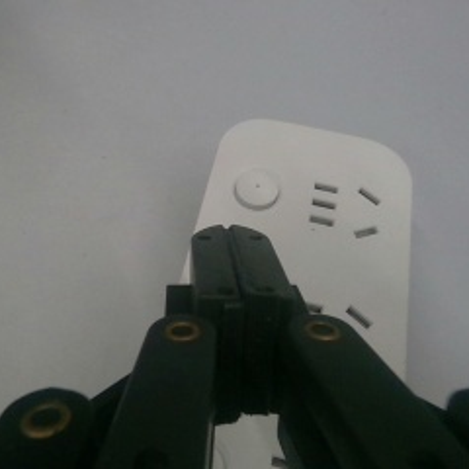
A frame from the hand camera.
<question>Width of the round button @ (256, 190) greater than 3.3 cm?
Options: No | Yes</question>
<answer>No</answer>
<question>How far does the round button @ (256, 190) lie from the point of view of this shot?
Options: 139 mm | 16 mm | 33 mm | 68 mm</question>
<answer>139 mm</answer>
